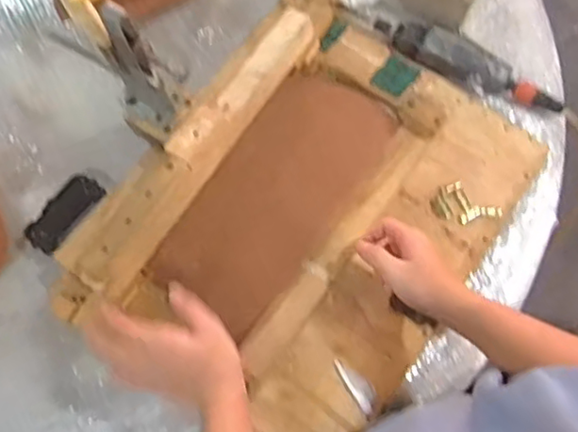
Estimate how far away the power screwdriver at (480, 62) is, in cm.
88.3
